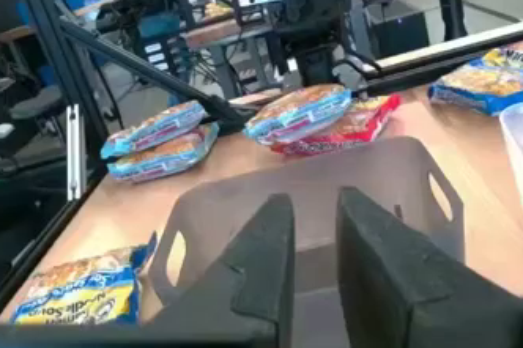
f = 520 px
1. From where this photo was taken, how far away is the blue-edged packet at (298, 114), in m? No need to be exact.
0.58
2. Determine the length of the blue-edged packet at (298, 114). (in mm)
126
